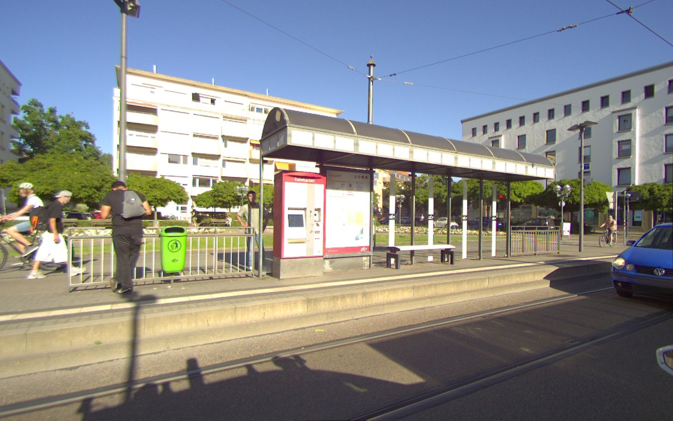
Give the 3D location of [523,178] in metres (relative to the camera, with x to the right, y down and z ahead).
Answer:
(5.43, -0.99, 10.18)

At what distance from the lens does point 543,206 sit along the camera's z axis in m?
41.1

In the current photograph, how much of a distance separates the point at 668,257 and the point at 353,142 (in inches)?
235

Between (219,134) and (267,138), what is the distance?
45947 mm

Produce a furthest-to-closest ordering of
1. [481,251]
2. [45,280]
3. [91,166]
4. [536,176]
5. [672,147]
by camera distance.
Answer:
[672,147], [91,166], [481,251], [536,176], [45,280]

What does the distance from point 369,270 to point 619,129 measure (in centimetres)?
4814

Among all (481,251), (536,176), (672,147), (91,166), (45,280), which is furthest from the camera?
(672,147)

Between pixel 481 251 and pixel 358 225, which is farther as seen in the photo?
pixel 481 251

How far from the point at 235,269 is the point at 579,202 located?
41.1 meters

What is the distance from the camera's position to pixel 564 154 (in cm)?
4636

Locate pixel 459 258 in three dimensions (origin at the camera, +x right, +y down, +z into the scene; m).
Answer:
(3.34, 1.20, 9.54)

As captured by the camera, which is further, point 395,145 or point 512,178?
point 512,178

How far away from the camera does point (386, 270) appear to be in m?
7.22

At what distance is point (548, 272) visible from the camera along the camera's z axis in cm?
807

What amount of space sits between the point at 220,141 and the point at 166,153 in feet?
27.8

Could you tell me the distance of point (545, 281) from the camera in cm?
762

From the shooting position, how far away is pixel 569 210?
38.3 meters

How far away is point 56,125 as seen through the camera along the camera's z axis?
61.9 meters

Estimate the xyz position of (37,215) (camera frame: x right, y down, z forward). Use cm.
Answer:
(-570, 5, 652)

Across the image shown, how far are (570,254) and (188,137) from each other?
1827 inches

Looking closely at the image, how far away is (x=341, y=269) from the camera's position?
7.46m

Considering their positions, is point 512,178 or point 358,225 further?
point 512,178

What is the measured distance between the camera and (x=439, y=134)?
7.64 m
